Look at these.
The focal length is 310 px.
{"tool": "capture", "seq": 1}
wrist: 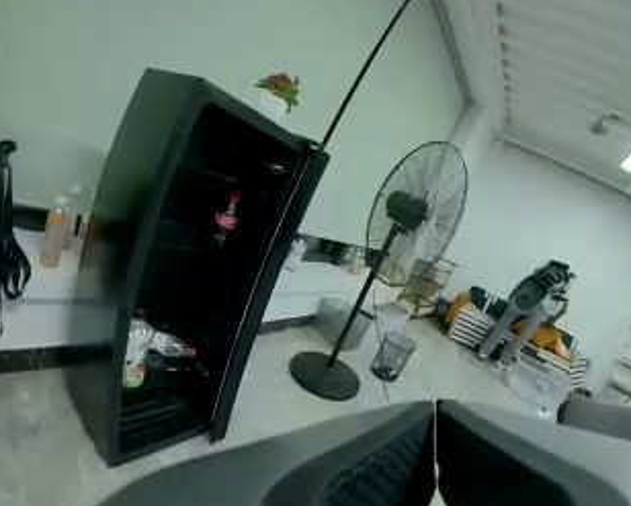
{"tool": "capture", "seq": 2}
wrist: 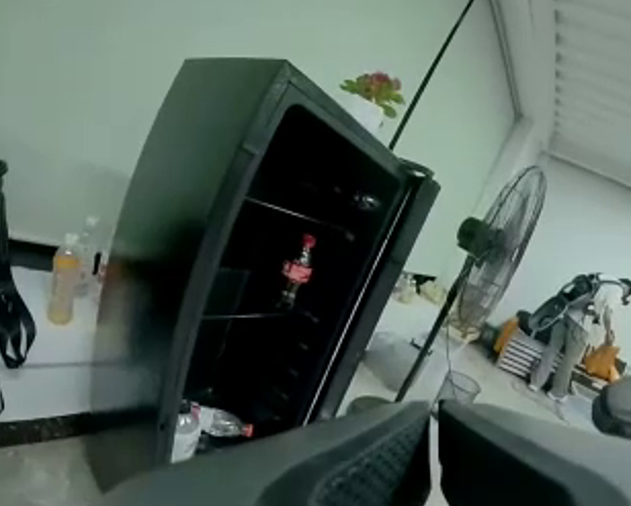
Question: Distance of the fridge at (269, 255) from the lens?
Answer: Approx. 0.76m

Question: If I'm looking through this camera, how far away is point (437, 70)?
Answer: Approx. 1.53m

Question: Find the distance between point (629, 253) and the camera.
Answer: Approx. 2.35m

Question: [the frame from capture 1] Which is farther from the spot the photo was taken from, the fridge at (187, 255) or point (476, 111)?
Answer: Point (476, 111)

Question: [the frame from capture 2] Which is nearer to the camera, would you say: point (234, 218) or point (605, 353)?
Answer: Point (234, 218)

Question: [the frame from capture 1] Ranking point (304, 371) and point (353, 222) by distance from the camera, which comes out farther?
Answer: Point (353, 222)

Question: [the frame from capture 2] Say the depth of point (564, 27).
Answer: Approx. 1.55m

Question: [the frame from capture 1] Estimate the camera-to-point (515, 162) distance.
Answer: Approx. 3.45m

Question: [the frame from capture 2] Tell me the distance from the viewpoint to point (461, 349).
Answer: Approx. 2.90m

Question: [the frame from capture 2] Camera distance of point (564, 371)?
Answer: Approx. 2.30m

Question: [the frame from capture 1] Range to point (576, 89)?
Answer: Approx. 2.01m

